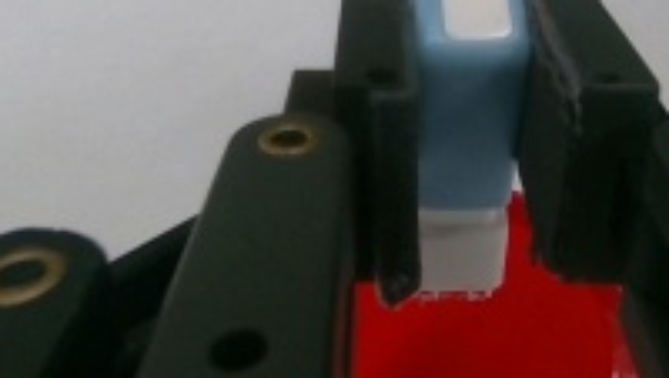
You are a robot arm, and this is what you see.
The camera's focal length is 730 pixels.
Is the pale blue stamp block near <466, 81> set back farther from the camera than the point at <255, 81>?
Answer:
No
What's the camera's distance to the point at <105, 41>? No need to be exact. Answer in a sentence.
Answer:
The estimated depth of the point at <105, 41> from the camera is 9 in.
Estimate the distance from the camera to the point at <459, 75>. No need to be exact. Answer in a sentence.
Answer:
In this image, the depth of the point at <459, 75> is roughly 4 in.
Depth ordering question: the point at <349, 232> in front of the point at <493, 1> relative to the camera?
Answer:
Yes
How far does the camera sit from the point at <593, 105>? No need to be exact. Answer in a sentence.
Answer:
The estimated depth of the point at <593, 105> from the camera is 3 in.
what is distance of the point at <285, 222> to the camera
No need to be exact. Answer in a sentence.
Answer:
The distance from the camera to the point at <285, 222> comes out to 3 in.
